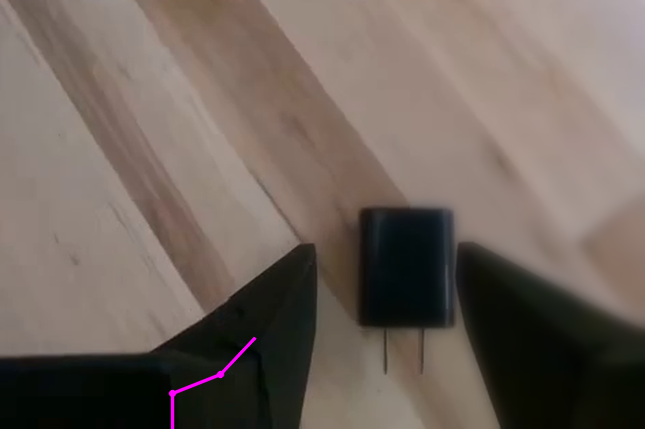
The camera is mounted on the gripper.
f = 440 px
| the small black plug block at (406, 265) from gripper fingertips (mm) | 32 |
